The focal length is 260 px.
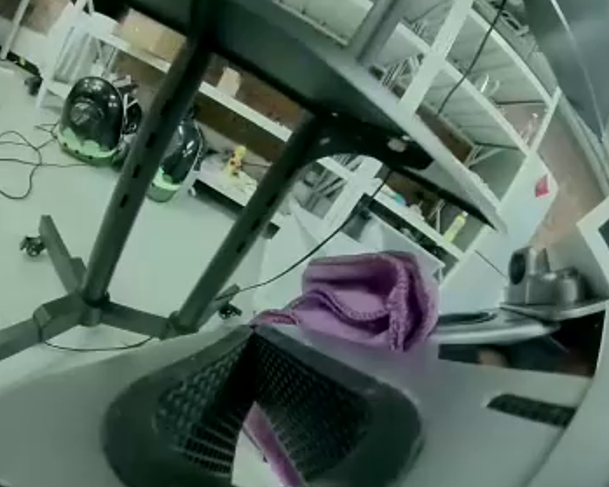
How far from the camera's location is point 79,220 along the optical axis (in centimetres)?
67.9

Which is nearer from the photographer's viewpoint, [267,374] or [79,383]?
[79,383]

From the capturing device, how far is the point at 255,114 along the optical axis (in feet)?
4.077

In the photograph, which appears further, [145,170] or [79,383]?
[145,170]

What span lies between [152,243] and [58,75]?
182.1 cm

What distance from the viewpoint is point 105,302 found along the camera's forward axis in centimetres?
42.2

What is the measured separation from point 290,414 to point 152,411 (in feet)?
0.177

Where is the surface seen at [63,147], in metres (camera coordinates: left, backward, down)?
(1.115, -0.856, -0.421)

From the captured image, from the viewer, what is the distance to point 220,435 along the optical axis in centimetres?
8.7

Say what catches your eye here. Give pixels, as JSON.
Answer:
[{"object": "cloth", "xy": [365, 295]}]

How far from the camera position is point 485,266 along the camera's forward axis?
6.103ft

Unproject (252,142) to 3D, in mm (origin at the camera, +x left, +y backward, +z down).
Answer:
(383, -1880, -770)

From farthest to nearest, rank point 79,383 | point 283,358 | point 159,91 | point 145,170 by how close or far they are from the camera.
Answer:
point 145,170 → point 159,91 → point 283,358 → point 79,383

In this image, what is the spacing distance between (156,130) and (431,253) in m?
1.909

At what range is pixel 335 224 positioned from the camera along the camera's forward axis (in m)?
1.560

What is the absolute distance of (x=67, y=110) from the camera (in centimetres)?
74.7

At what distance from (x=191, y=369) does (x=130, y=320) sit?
1.687 feet

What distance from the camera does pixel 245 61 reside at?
263 millimetres
